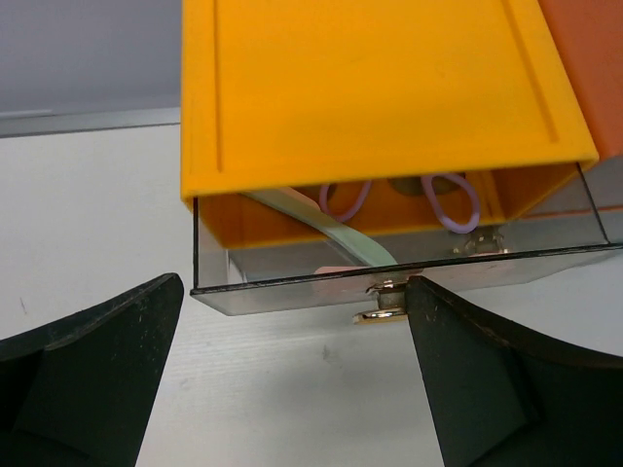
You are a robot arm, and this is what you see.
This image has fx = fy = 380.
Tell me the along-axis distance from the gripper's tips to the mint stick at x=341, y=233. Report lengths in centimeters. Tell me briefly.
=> Something like 4.8 cm.
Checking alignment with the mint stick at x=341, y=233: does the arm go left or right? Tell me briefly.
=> I'm going with right.
